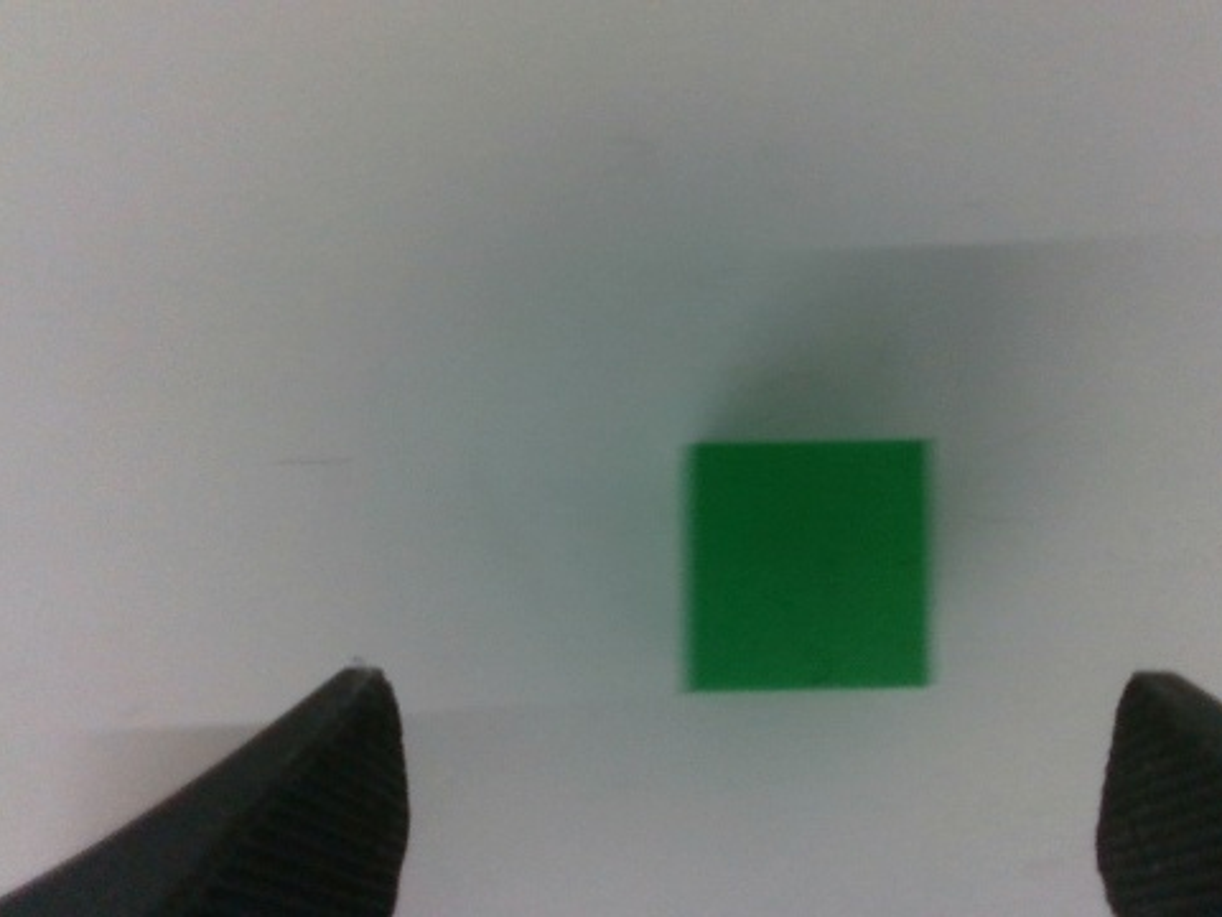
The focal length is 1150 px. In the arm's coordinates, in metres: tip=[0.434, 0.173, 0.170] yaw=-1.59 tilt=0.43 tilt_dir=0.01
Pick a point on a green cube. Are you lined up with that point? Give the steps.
Green cube: at (808, 551)
Where the gripper would land: (728, 654)
Error right in the image ~ 0.017 m
Error up in the image ~ 0.021 m
Image right, in the arm's axes = (cos(yaw), sin(yaw)) = (cos(-1.59), sin(-1.59)) = (-0.019, -1.000)
Image up, in the arm's axes = (-sin(yaw), cos(yaw)) = (1.000, -0.019)
Move = error right * image right + error up * image up = 0.017 * (-0.019, -1.000) + 0.021 * (1.000, -0.019) = (0.021, -0.017) m
Target = tip + move = (0.434, 0.173) + (0.021, -0.017) = (0.455, 0.156) m
Distance to move = sqrt(0.021**2 + (-0.017)**2) = 0.027 m
Lined up (within 0.02 m)? 0.027 >= 0.02, so no
